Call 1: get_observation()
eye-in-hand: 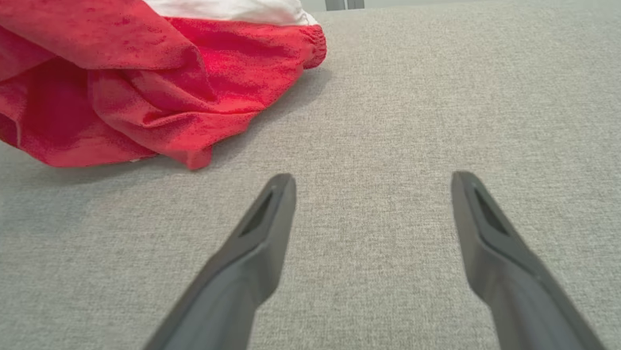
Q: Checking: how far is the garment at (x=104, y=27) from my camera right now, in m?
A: About 0.212 m.
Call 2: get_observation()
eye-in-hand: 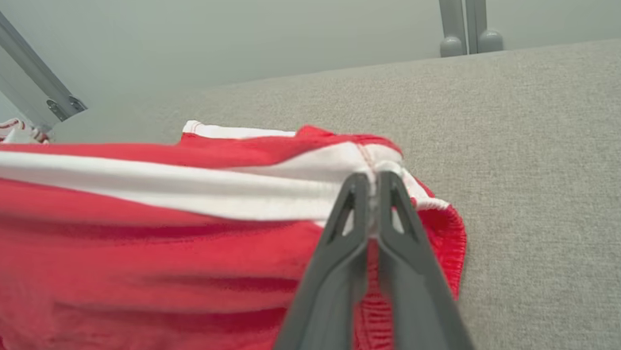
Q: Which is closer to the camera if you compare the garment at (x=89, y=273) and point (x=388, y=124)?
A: The garment at (x=89, y=273).
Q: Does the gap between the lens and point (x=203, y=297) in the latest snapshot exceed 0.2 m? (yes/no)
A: No.
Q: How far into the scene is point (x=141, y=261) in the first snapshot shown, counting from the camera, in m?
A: About 0.221 m.
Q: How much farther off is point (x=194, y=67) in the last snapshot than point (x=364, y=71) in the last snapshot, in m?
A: About 0.468 m.
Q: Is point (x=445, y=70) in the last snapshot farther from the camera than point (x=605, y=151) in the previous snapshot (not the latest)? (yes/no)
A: Yes.
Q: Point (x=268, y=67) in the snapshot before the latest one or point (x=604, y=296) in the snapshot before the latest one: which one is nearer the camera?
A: Point (x=604, y=296) in the snapshot before the latest one.
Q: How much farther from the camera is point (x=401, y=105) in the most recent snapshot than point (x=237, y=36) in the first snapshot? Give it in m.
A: 0.089 m.
